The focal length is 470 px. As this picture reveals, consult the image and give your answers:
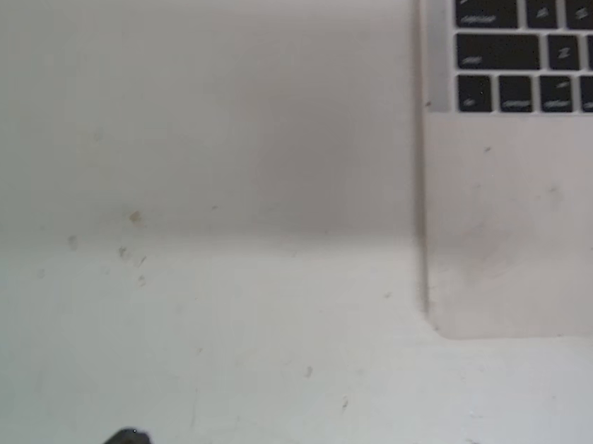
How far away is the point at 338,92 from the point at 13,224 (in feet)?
0.49

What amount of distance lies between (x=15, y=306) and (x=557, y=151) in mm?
241

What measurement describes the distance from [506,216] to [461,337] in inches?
2.05

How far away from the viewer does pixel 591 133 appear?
19.2 cm

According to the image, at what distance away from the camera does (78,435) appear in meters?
0.22

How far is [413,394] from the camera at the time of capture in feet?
0.68

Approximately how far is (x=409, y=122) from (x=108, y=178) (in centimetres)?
13.5

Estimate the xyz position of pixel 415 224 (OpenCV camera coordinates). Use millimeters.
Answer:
(54, 1, 207)

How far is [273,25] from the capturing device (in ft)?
0.72

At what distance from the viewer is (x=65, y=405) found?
22.5cm

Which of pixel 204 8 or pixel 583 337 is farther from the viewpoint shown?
pixel 204 8

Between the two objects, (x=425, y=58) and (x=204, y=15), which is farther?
(x=204, y=15)

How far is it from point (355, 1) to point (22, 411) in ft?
0.71

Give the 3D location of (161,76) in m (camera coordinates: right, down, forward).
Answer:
(-0.059, -0.063, 0.226)

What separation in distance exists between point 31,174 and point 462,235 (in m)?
0.19

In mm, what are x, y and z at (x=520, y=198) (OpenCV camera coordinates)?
(99, -10, 196)

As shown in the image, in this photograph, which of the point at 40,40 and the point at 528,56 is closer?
the point at 528,56

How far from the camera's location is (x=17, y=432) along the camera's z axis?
227 mm

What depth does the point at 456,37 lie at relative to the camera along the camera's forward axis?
0.20 metres

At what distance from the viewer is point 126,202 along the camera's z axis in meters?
0.23

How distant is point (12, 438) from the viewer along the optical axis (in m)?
0.23
